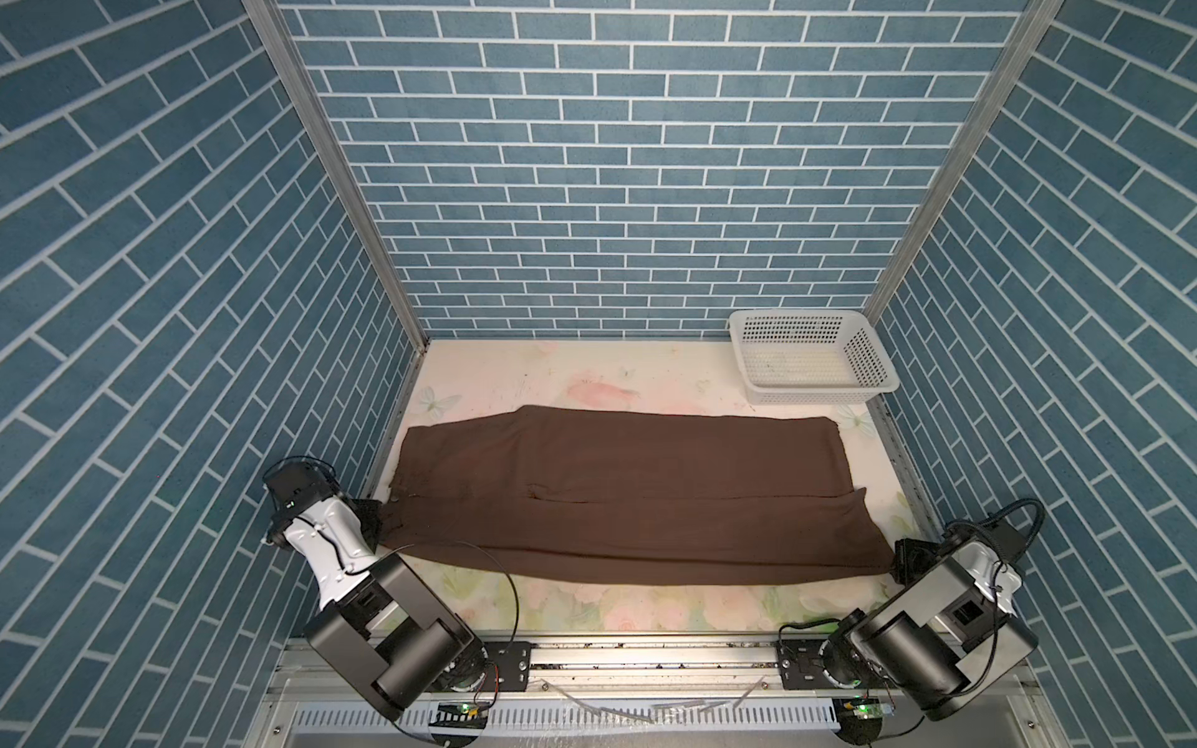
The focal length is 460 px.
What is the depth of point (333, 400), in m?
0.90
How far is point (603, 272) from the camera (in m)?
1.11
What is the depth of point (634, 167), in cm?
90.5
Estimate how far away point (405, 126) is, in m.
0.85
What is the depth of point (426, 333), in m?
1.25
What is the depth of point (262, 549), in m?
0.72
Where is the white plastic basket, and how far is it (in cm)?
(784, 356), 120.0 cm
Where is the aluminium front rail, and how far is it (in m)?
(287, 668), 0.757 m
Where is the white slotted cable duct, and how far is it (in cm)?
(502, 718), 71.2 cm
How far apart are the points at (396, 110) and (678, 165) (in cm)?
52.7
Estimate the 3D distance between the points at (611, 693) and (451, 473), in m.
0.51
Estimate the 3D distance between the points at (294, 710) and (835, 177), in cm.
133.7
